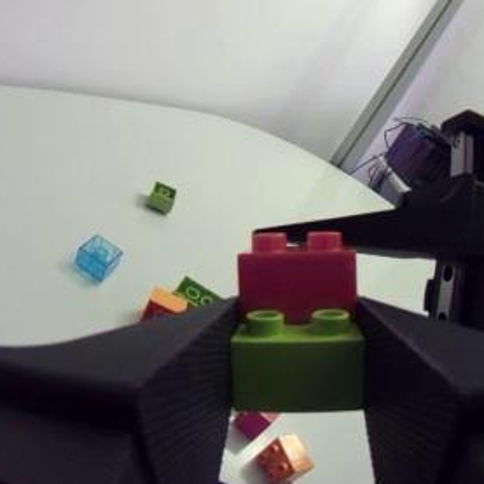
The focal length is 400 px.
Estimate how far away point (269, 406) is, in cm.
9.4
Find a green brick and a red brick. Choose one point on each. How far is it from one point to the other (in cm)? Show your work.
Green brick: pixel (297, 364), depth ≈ 9.2 cm
Red brick: pixel (299, 275), depth ≈ 10.7 cm
Offset in the image plane ≈ 2.0 cm
Depth offset = 10.7 - 9.2 = 1.5 cm
Total distance = √(offset in the image plane² + depth offset²) = √(2.0² + 1.5²) = 2.5 cm
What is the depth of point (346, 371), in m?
0.092
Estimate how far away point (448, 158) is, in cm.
148.5
